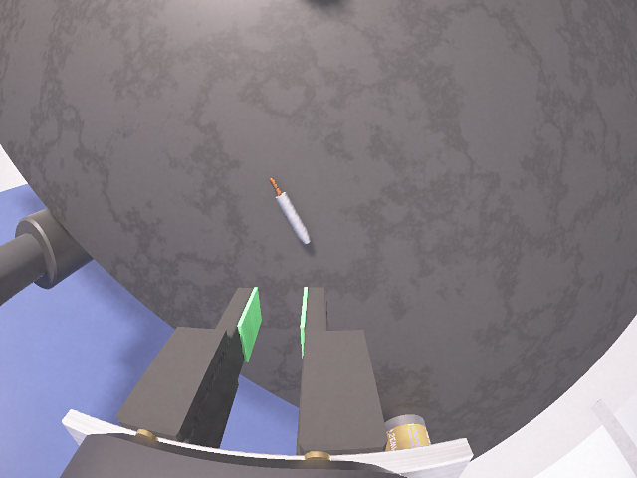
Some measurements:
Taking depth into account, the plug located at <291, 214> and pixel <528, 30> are 264 mm apart.
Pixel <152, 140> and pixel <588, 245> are 441 mm apart.
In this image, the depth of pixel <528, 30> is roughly 160 mm.
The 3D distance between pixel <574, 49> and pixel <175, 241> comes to 417 mm.
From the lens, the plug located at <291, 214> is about 213 mm away.
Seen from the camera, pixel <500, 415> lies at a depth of 313 mm.
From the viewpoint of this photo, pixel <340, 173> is 211 mm away.
